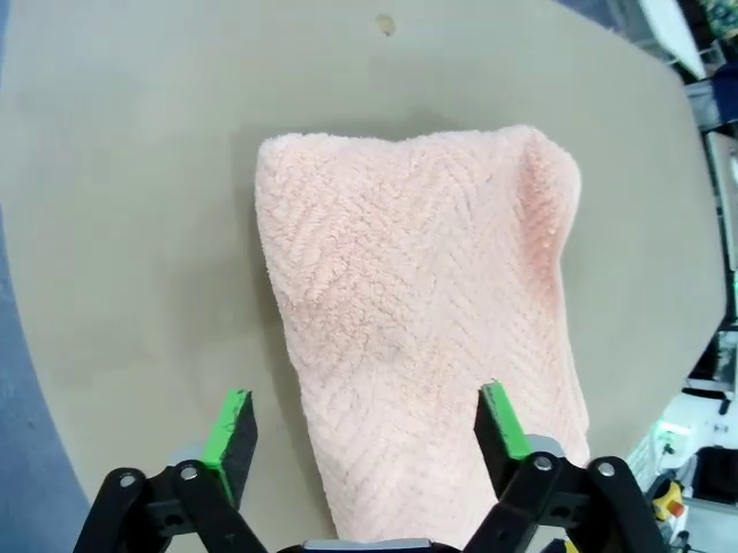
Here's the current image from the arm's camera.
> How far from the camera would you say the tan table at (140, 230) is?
0.188m
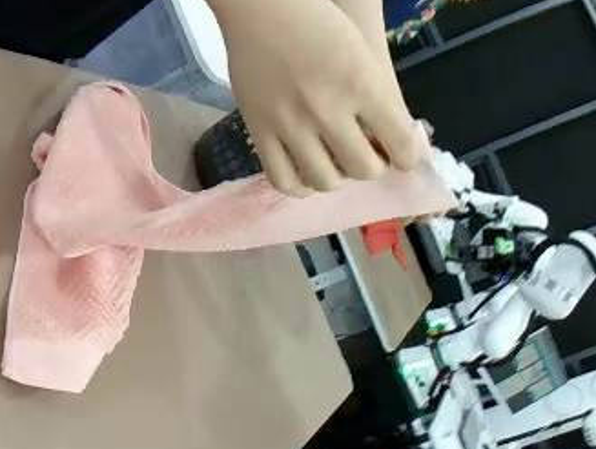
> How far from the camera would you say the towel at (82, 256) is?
0.635m
